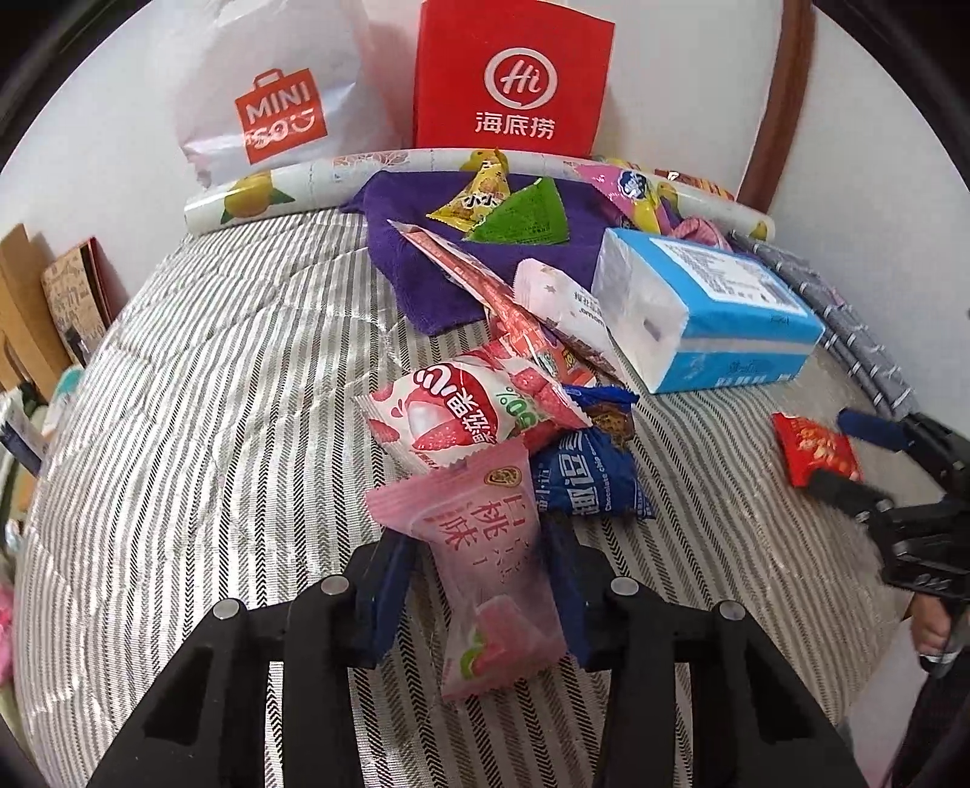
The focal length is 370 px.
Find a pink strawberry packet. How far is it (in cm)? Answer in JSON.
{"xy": [446, 411], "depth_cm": 12.3}
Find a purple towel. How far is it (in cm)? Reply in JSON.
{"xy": [432, 302], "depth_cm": 18.9}
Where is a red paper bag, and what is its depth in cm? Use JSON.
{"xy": [466, 102], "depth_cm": 30.8}
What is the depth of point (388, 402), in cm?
13.1
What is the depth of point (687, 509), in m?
0.139
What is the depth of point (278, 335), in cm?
18.8
